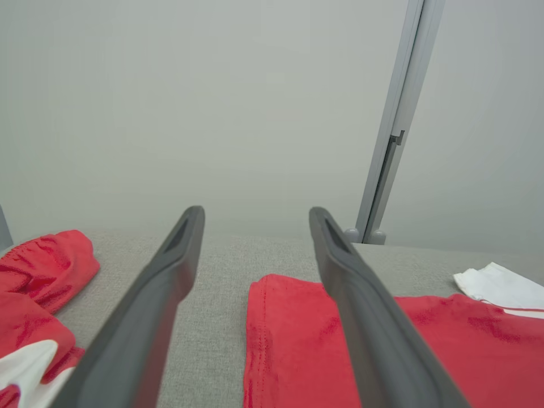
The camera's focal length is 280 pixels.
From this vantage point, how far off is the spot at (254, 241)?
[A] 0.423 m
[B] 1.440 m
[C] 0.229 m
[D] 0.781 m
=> [A]
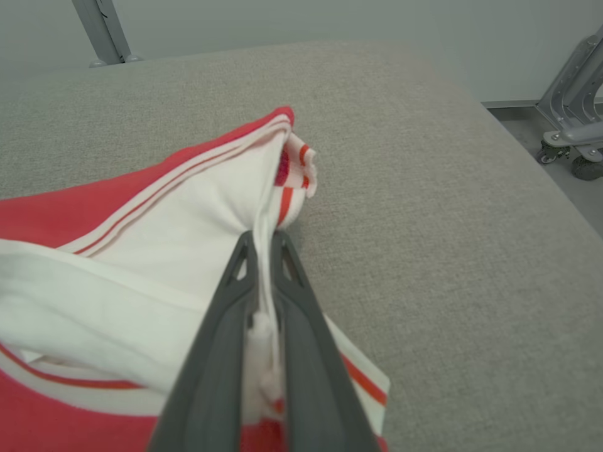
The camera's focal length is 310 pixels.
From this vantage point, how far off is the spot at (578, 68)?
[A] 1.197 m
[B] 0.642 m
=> [B]
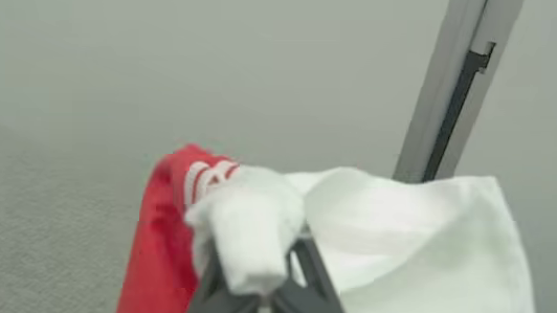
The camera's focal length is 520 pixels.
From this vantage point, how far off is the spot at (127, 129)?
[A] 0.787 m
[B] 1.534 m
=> [A]
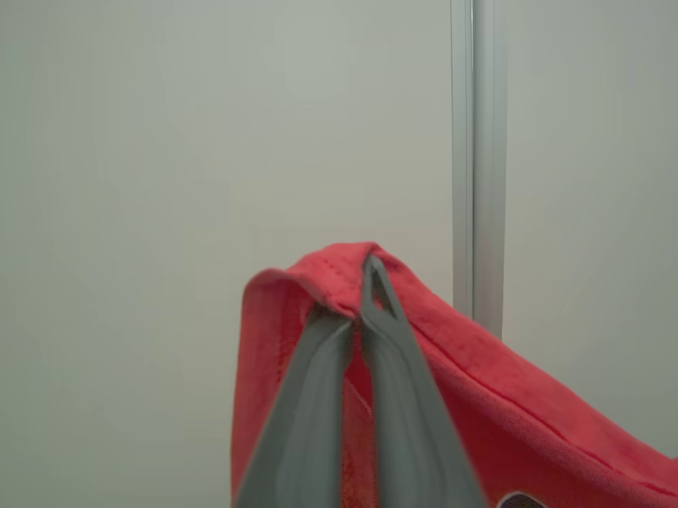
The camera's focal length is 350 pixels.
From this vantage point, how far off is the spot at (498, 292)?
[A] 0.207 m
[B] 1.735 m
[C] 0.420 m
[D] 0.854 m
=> [C]
